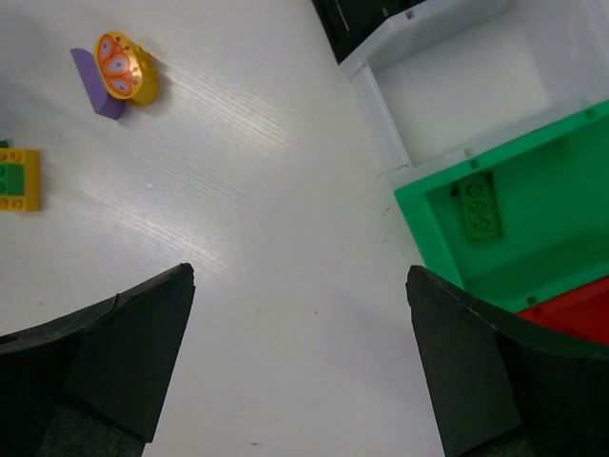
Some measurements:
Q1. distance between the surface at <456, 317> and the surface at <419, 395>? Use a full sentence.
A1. The segment joining the surface at <456, 317> and the surface at <419, 395> has a length of 31.9 cm.

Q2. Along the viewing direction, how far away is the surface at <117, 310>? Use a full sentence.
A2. The photo places the surface at <117, 310> at a depth of 9.6 cm.

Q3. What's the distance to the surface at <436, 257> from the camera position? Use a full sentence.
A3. Relative to the camera, the surface at <436, 257> sits at a depth of 32.3 cm.

